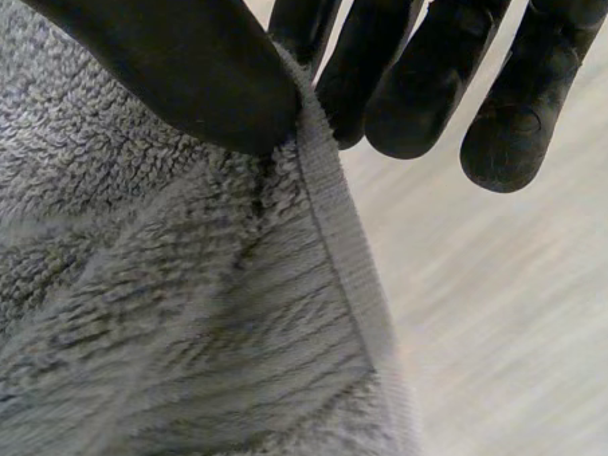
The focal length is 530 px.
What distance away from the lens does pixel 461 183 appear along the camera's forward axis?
51.5 cm

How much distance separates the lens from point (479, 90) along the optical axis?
513mm

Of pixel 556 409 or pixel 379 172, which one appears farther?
pixel 379 172

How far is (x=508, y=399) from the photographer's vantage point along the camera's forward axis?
0.476m

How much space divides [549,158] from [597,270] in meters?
0.109

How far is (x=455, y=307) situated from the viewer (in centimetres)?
50.6

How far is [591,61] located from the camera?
46.7cm

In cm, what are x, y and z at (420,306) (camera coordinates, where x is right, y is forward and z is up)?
(11.5, 52.2, -7.7)

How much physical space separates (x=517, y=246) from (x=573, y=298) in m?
0.066

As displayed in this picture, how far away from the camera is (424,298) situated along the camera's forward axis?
0.520 meters

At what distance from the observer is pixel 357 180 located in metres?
0.568

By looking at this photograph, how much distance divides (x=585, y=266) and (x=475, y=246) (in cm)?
9.7

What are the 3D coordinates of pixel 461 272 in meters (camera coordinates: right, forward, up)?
(0.151, 0.506, -0.043)

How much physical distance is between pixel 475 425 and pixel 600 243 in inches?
7.85

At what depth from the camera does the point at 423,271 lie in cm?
52.4

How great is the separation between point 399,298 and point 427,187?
0.116 meters

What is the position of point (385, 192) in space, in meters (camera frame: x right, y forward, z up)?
(0.086, 0.551, 0.038)

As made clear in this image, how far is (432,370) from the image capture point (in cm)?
51.0
